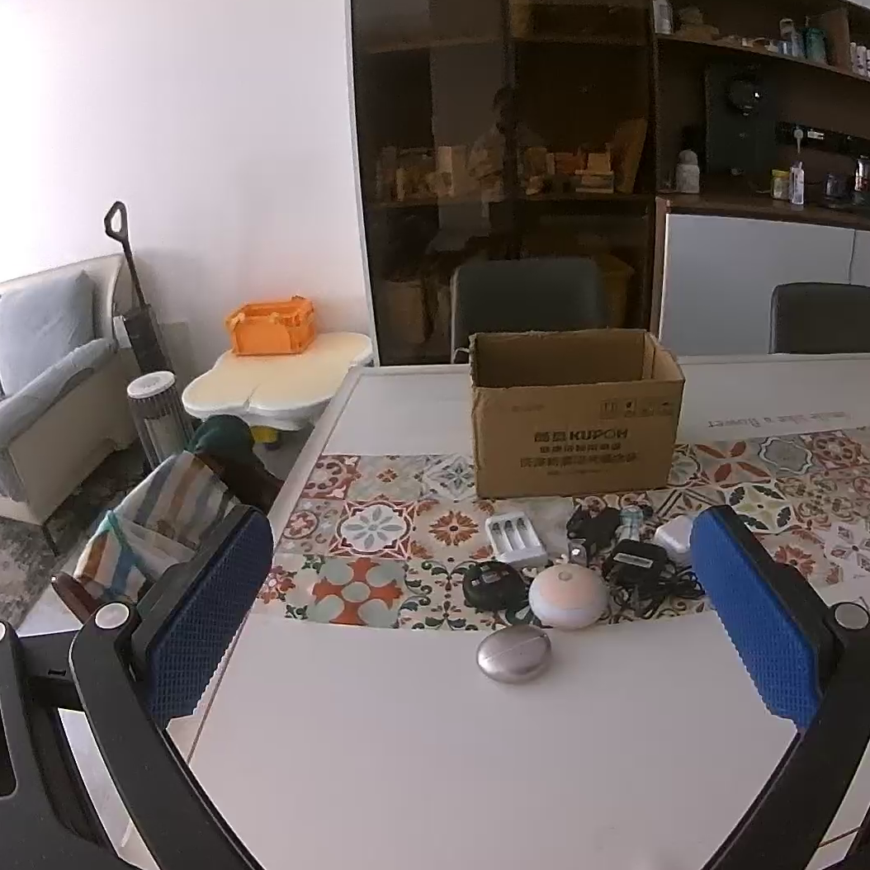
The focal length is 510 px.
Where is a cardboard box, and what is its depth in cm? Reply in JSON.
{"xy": [571, 413], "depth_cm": 52.0}
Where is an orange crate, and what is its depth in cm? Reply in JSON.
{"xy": [260, 327], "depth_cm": 163.4}
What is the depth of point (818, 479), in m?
0.553
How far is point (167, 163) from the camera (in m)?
1.624
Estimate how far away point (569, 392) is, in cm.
50.9
